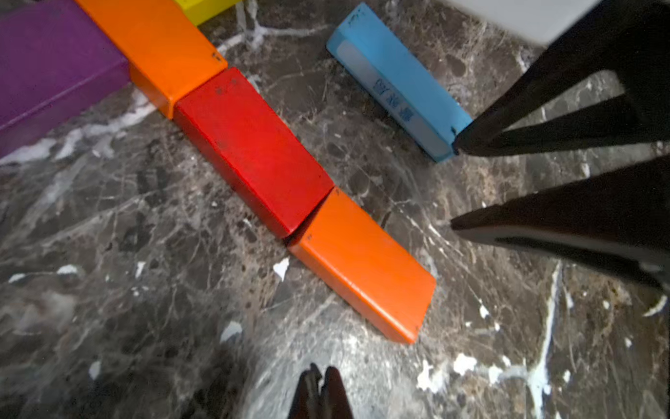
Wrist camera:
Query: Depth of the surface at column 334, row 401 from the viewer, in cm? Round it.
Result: About 8 cm
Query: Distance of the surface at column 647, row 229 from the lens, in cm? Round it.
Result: About 8 cm
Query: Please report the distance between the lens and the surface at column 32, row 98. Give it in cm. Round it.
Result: About 9 cm
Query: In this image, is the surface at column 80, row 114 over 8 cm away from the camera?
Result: Yes
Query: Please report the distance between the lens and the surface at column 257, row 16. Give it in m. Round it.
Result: About 0.15 m
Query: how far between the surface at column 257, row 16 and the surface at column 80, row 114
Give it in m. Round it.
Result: About 0.09 m
